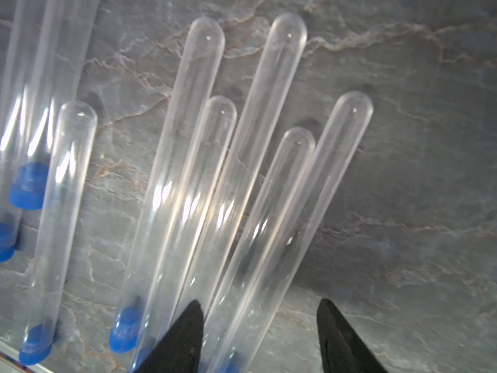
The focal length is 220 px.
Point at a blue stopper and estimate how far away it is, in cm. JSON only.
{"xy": [30, 184], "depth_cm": 11.0}
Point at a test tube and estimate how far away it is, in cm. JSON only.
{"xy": [74, 136], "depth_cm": 11.0}
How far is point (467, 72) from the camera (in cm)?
7.9
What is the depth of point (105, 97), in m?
0.10
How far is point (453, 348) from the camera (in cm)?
10.4
